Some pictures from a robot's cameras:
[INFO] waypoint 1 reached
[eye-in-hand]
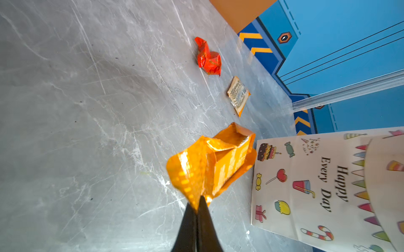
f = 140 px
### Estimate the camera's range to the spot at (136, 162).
Around 20.8 cm.

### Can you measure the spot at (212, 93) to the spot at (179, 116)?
~12.8 cm

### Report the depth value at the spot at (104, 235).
The depth is 16.9 cm.

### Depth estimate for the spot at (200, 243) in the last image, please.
Maybe 6.0 cm.

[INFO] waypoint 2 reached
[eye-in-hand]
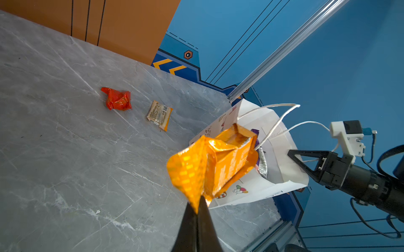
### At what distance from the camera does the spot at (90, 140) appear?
The camera is 34.8 cm from the spot at (90, 140).

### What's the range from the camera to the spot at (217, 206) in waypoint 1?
About 29.0 cm from the camera.

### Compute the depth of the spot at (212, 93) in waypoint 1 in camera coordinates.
Depth: 36.0 cm.

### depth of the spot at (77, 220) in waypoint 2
It's about 26.9 cm away.

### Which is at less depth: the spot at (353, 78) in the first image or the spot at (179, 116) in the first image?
I'd say the spot at (179, 116) in the first image.

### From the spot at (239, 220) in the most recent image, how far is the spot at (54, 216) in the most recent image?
Looks like 50.7 cm.

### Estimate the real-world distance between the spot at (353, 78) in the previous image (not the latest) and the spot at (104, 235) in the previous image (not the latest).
Around 101.3 cm, point to point.

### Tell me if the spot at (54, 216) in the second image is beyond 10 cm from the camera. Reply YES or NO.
YES.

